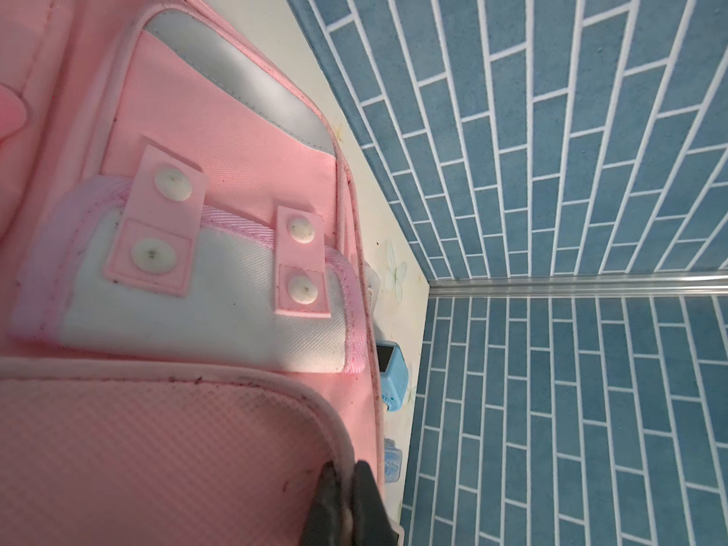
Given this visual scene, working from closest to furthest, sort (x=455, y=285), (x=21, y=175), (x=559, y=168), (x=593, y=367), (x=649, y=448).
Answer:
1. (x=21, y=175)
2. (x=559, y=168)
3. (x=649, y=448)
4. (x=593, y=367)
5. (x=455, y=285)

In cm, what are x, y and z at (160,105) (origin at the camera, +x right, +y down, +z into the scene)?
(-9.1, -6.9, 13.5)

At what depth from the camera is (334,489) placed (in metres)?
0.076

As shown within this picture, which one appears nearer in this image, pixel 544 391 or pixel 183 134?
pixel 183 134

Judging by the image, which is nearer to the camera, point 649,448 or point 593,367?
point 649,448

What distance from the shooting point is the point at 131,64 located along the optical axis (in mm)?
129

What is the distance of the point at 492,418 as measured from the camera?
25.43 inches

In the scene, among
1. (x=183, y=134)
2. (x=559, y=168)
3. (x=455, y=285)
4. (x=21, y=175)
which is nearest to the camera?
(x=21, y=175)

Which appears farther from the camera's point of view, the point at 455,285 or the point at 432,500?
the point at 455,285

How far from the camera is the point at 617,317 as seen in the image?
646mm

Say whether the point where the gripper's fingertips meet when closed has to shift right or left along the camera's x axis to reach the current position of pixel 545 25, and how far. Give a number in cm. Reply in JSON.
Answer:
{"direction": "right", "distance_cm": 18.7}

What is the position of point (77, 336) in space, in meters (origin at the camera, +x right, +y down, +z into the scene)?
(-0.084, 0.017, 0.083)

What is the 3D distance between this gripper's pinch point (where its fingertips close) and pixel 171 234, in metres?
0.098

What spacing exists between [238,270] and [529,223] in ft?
1.903

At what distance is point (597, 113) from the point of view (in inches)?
15.75

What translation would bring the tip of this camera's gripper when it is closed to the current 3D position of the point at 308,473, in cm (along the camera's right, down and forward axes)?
(-0.9, -0.4, -0.6)

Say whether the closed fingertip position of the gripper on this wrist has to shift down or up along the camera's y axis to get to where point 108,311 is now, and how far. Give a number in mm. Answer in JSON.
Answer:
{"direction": "up", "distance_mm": 47}

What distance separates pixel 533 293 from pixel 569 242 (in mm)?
162

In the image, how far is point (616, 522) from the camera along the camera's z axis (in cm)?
50.3

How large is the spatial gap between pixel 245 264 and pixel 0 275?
0.241ft

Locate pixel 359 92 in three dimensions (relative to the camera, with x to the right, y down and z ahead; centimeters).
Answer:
(-0.9, -22.6, 43.4)

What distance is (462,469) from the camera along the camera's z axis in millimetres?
621

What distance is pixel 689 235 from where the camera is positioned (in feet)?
1.745

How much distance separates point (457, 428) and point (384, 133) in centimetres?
57.3

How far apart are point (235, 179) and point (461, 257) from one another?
2.082 ft

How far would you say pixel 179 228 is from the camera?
0.114 m

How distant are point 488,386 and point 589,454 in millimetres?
192
